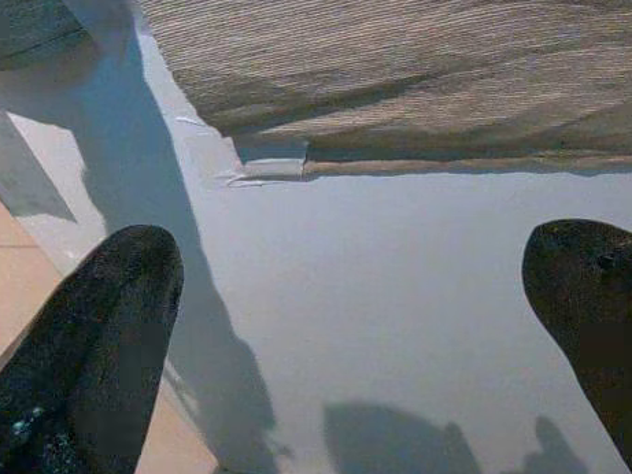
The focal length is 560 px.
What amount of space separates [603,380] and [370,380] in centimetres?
46.9

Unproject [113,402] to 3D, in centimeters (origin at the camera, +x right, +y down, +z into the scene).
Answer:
(-2.6, 2.1, 7.2)

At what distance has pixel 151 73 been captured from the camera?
1.004 ft

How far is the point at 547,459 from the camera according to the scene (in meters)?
0.605

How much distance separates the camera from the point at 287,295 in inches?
17.81

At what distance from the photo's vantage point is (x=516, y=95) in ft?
0.843

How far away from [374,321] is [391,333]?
0.069 feet

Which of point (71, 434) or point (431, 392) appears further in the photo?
point (431, 392)

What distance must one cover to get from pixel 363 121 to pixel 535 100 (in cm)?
8.3

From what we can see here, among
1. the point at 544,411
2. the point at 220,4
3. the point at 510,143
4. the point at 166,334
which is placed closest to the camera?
the point at 166,334

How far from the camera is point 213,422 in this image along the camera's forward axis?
711 mm

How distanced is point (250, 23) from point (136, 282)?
7.50 inches

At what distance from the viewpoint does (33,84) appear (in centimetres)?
32.8

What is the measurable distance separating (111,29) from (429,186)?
199 millimetres

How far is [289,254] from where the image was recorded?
0.409 metres

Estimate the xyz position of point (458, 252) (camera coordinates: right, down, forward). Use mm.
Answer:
(96, 10, 372)

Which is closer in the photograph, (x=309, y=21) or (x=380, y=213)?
(x=309, y=21)

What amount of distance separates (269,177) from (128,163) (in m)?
0.099

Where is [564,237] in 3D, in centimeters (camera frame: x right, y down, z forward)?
(4.0, 0.0, 9.0)

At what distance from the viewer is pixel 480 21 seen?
23.1 centimetres

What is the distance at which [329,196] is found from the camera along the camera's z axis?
0.355 meters

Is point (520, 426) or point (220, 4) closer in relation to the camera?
point (220, 4)

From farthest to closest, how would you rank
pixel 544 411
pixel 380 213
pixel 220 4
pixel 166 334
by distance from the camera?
pixel 544 411, pixel 380 213, pixel 220 4, pixel 166 334
